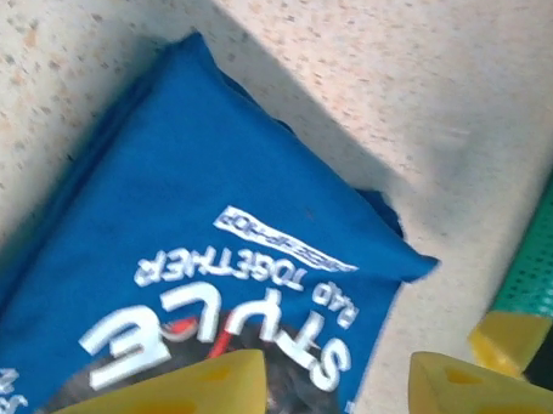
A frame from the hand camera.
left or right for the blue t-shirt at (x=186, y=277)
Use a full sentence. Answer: For alignment with the blue t-shirt at (x=186, y=277), the direction of travel is left.
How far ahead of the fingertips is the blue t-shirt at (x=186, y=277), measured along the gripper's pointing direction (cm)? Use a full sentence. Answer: Ignoring sideways offset, the blue t-shirt at (x=186, y=277) is ahead of the fingertips along the approach axis by 9.7 centimetres.
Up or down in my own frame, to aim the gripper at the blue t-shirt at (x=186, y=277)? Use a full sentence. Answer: For pointing at the blue t-shirt at (x=186, y=277), the required vertical shift in the gripper's own frame is down.
